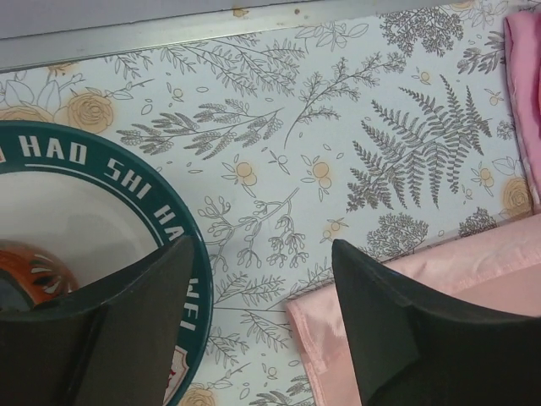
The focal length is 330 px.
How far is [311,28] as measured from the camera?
248mm

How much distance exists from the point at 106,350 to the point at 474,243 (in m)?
0.296

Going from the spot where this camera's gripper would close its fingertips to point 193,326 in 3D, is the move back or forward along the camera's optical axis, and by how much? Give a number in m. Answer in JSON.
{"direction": "forward", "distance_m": 0.050}

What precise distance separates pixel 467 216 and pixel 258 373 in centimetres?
21.3

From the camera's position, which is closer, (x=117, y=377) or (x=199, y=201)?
(x=117, y=377)

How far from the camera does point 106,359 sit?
7.1 centimetres

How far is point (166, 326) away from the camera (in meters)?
0.114

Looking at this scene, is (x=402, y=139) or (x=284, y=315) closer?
(x=284, y=315)

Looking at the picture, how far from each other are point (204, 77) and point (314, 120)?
0.085 metres

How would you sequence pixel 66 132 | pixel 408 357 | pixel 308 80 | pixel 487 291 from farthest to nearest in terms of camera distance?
pixel 487 291
pixel 308 80
pixel 66 132
pixel 408 357

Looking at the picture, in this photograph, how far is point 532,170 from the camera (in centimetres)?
29.1

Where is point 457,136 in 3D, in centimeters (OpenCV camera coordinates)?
(16.5, -5.9, 27.9)

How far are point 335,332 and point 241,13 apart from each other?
0.241m

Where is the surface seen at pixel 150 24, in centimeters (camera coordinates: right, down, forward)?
(-7.6, -12.1, 21.9)

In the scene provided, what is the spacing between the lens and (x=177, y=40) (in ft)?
0.732

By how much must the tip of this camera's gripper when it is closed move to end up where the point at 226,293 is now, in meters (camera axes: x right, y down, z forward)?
(-0.024, 0.041, 0.076)

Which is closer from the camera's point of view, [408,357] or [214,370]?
[408,357]

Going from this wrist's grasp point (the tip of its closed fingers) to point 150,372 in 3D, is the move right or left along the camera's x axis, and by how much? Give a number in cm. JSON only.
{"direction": "left", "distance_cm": 3.3}

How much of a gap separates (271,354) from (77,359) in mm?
192

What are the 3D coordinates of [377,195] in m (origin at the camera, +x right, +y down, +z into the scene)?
(0.088, -0.008, 0.258)

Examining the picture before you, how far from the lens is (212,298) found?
0.199m

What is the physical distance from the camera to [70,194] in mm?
195

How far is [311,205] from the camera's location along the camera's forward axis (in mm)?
243

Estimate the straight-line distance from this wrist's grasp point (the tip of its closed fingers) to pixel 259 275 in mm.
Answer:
88

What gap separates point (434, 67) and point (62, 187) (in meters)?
0.294

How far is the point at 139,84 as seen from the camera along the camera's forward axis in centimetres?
21.6

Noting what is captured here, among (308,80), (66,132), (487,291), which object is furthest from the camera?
(487,291)
